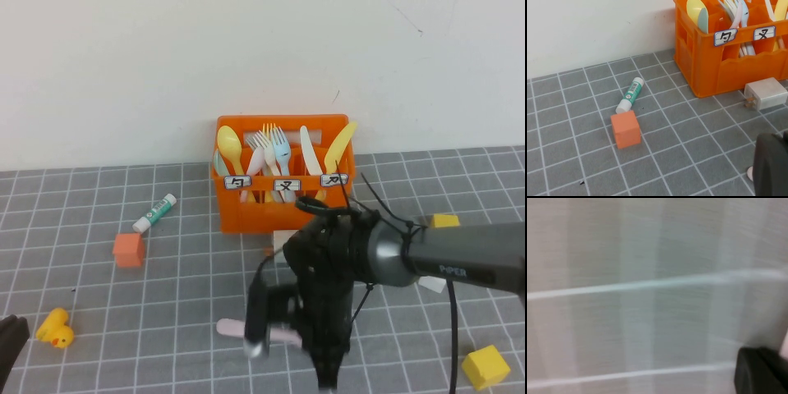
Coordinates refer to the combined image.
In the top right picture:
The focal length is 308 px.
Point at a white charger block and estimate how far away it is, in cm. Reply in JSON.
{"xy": [766, 94], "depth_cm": 51.7}
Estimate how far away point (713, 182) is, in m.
0.420
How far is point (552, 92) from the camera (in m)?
0.572
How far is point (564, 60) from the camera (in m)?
0.615
